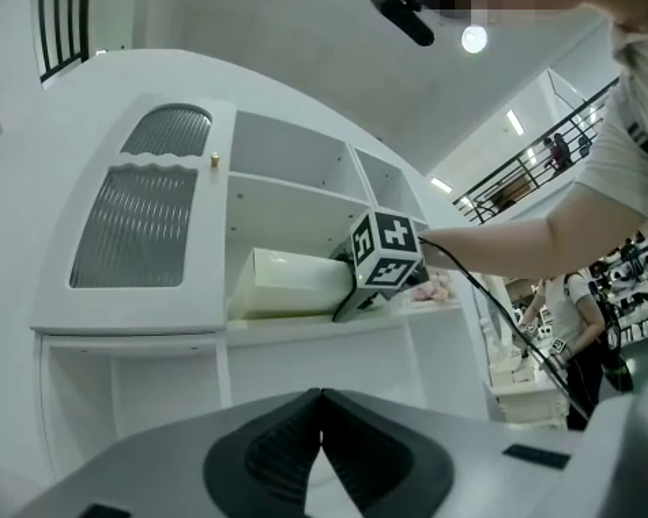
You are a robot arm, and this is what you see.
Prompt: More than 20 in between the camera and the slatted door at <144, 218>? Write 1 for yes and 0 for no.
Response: 0

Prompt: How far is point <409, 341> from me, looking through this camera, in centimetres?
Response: 73.3 cm.

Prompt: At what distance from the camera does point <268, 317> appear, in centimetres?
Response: Maybe 31.8 cm.

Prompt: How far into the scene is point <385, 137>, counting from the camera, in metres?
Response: About 4.509 m.

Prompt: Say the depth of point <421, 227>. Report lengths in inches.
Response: I'd estimate 28.4 in.

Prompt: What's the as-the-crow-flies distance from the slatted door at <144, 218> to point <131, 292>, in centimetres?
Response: About 12.7 cm.

